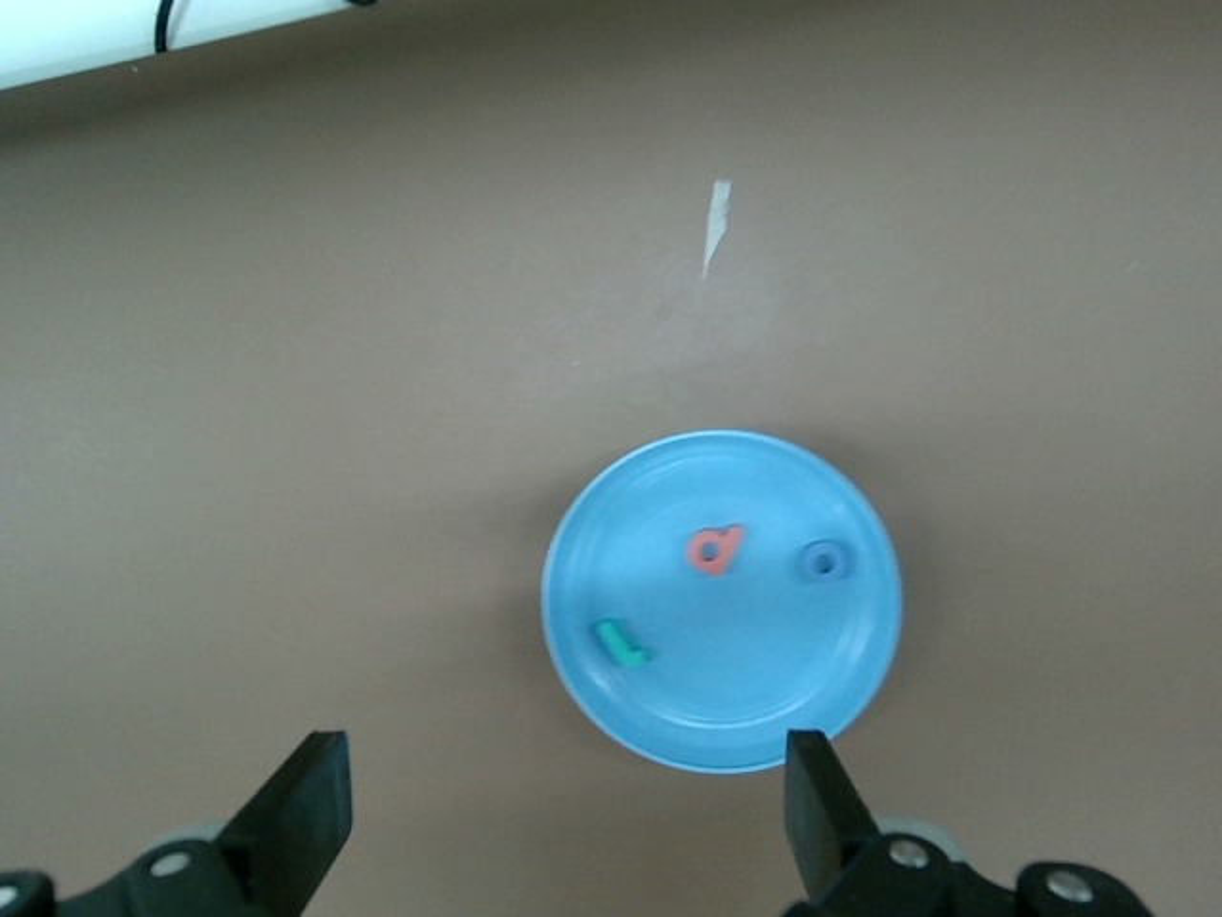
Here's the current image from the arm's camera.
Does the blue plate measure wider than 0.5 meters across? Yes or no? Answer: no
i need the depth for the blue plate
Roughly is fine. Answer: 0.43 meters
